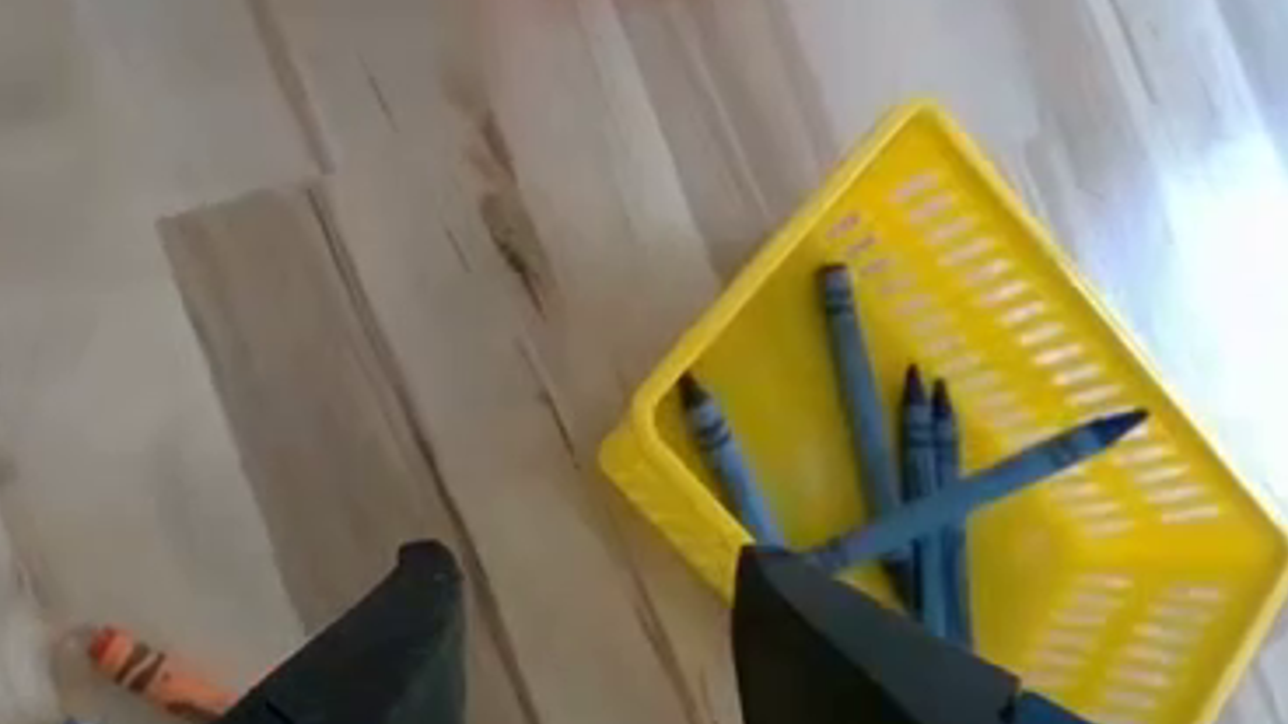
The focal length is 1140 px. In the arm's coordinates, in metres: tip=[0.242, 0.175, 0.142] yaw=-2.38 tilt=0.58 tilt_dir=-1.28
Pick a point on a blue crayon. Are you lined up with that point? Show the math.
Blue crayon: pixel (1093, 435)
Going straight down, the gripper lands at: (362, 585)
Offset right in the picture ≈ 0.171 m
Offset up in the picture ≈ 0.036 m
Picture right, in the arm's axes = (cos(yaw), sin(yaw)) = (cos(-2.38), sin(-2.38)) = (-0.724, -0.690)
Picture up, in the arm's axes = (-sin(yaw), cos(yaw)) = (0.690, -0.724)
Move = offset right · picture right + offset up · picture up = 0.171 · (-0.724, -0.690) + 0.036 · (0.690, -0.724) = (-0.099, -0.144) m
Target = tip + move = (0.242, 0.175) + (-0.099, -0.144) = (0.143, 0.031) m
Length of the move = √((-0.099)² + (-0.144)²) = 0.175 m
Lined up (within 0.02 m)? 0.175 ≥ 0.02, so no
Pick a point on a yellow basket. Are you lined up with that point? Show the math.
Yellow basket: pixel (1139, 554)
Going straight down, the gripper lands at: (362, 585)
Offset right in the picture ≈ 0.206 m
Offset up in the picture ≈ 0.008 m
Picture right, in the arm's axes = (cos(yaw), sin(yaw)) = (cos(-2.38), sin(-2.38)) = (-0.724, -0.690)
Picture up, in the arm's axes = (-sin(yaw), cos(yaw)) = (0.690, -0.724)
Move = offset right · picture right + offset up · picture up = 0.206 · (-0.724, -0.690) + 0.008 · (0.690, -0.724) = (-0.144, -0.148) m
Target = tip + move = (0.242, 0.175) + (-0.144, -0.148) = (0.098, 0.027) m
Length of the move = √((-0.144)² + (-0.148)²) = 0.206 m
Lined up (within 0.02 m)? 0.206 ≥ 0.02, so no
